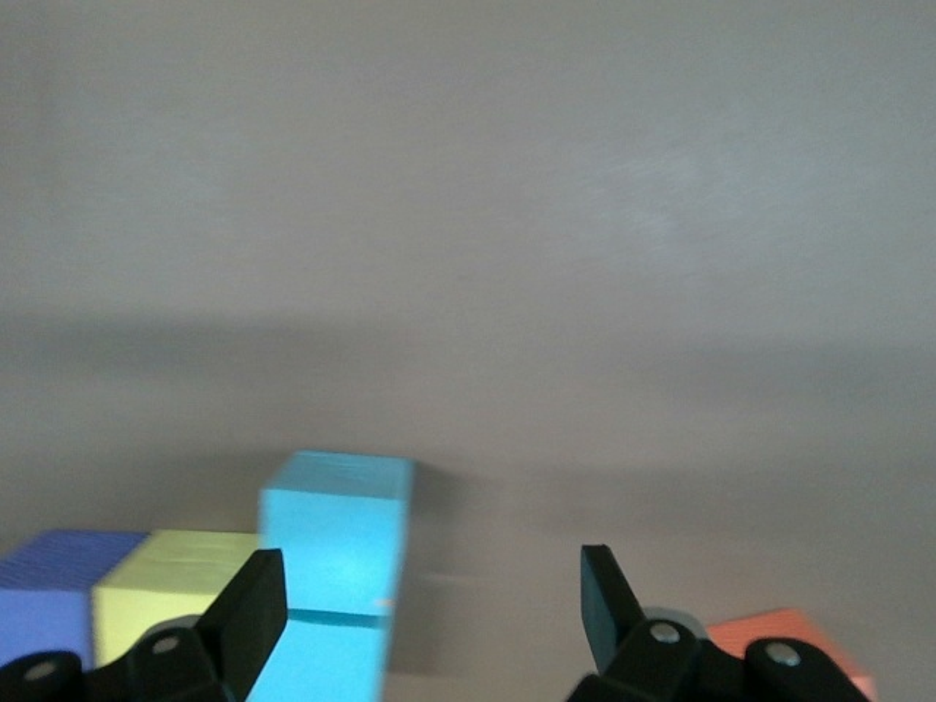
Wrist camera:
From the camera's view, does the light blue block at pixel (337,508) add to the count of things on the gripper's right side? no
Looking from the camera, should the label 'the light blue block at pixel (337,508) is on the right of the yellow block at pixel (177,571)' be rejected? no
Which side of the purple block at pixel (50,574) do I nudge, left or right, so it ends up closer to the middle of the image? left
